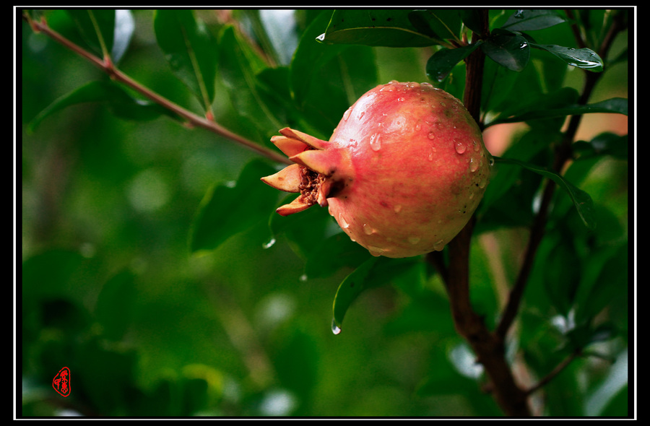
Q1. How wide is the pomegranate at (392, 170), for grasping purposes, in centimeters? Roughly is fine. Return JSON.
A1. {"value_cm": 9}

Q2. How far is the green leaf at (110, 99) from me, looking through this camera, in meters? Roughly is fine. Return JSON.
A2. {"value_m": 0.41}

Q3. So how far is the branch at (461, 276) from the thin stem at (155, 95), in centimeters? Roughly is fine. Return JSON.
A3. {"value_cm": 19}

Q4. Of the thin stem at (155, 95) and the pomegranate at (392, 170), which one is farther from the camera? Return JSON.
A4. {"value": "thin stem"}

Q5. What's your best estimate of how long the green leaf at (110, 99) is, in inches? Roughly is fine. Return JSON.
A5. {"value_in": 3}

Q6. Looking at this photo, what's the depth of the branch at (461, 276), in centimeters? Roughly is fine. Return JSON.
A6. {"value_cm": 36}

